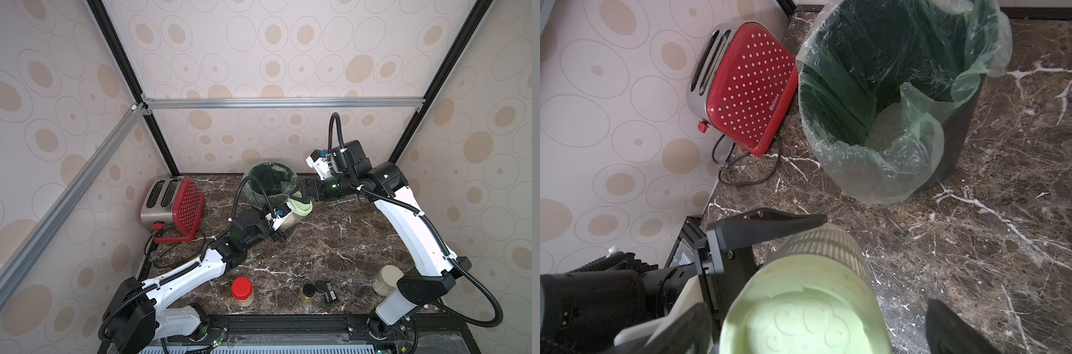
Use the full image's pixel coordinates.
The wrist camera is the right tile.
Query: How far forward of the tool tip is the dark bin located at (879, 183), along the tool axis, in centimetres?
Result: 13.0 centimetres
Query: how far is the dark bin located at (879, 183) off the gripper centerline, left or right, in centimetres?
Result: 5.8 centimetres to the right
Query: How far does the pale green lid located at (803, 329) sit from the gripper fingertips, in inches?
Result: 0.3 inches
